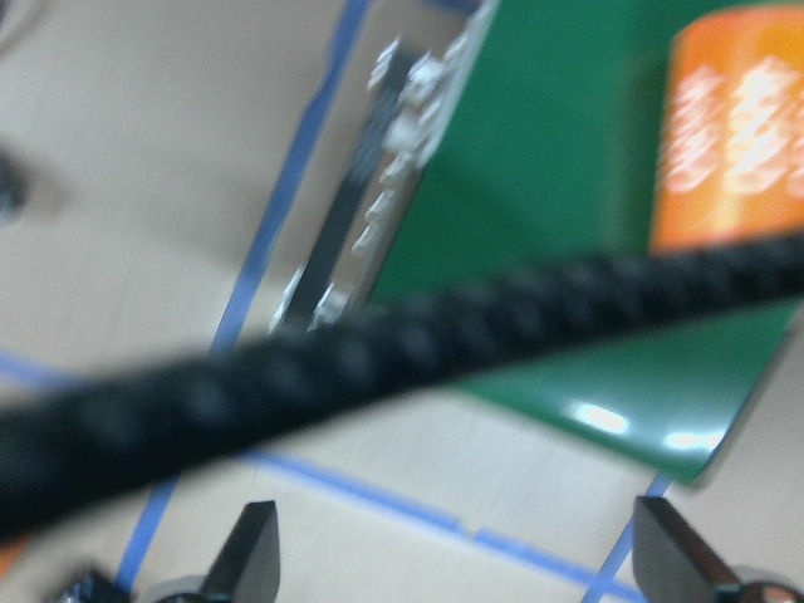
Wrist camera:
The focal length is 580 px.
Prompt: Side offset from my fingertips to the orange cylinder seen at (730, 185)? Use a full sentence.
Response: The lateral shift required before the jaws line up with the orange cylinder seen at (730, 185) is 99 mm to the right.

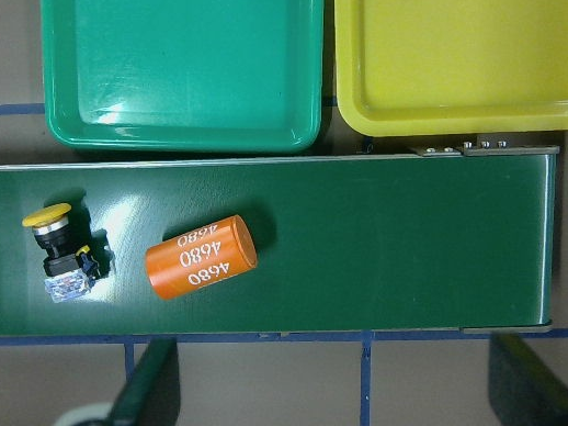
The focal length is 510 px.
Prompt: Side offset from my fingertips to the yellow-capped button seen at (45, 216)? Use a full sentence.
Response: The lateral shift required before the jaws line up with the yellow-capped button seen at (45, 216) is 215 mm to the left.

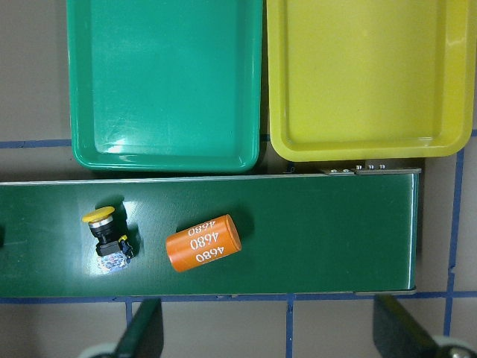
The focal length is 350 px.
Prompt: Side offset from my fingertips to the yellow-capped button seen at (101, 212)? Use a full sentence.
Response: The lateral shift required before the jaws line up with the yellow-capped button seen at (101, 212) is 180 mm to the left.

